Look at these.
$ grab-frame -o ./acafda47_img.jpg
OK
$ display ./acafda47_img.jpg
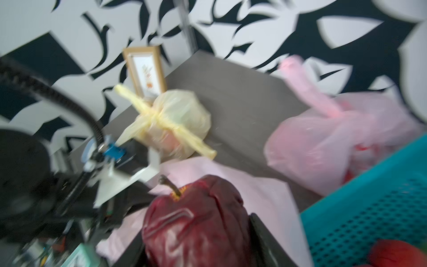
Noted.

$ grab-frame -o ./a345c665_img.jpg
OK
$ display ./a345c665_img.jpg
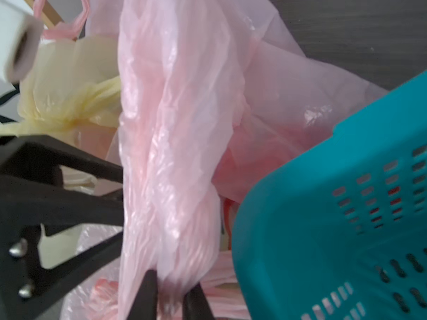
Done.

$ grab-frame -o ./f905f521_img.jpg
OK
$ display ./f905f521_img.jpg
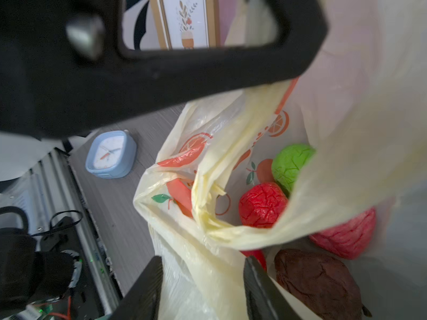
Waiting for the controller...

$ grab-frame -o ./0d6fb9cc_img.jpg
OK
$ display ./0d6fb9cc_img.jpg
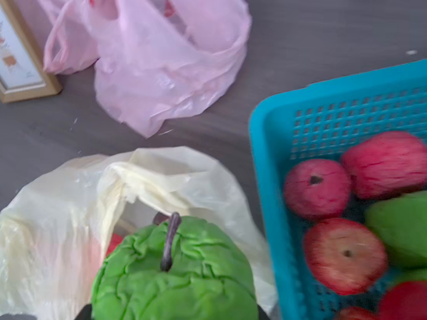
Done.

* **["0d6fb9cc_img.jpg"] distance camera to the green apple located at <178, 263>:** 3.3 inches.
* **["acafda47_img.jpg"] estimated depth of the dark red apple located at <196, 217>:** 2.4 inches.
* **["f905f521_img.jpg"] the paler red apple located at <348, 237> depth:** 7.4 inches.
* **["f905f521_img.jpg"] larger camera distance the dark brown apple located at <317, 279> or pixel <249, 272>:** The dark brown apple located at <317, 279>.
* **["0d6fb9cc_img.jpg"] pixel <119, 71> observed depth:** 13.9 inches.
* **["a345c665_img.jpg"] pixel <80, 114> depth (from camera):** 8.5 inches.
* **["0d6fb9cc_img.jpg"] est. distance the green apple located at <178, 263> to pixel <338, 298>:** 10.6 inches.
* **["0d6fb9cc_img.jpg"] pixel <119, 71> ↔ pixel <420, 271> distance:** 15.1 inches.
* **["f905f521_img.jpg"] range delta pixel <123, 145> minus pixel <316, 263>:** 6.8 inches.
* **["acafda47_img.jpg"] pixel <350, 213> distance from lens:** 10.4 inches.
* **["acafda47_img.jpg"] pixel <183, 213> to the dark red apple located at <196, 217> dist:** 0.2 inches.
